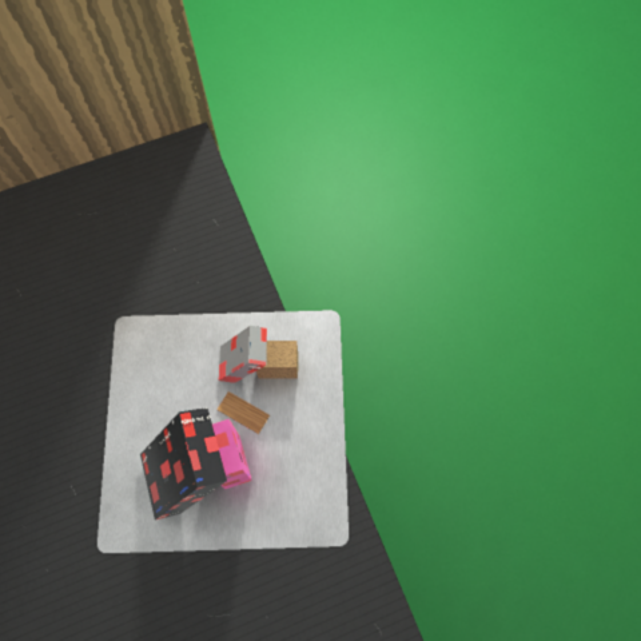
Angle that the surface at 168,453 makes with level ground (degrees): 60
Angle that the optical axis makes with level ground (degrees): 70
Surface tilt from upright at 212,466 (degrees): 60
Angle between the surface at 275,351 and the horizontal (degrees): 0
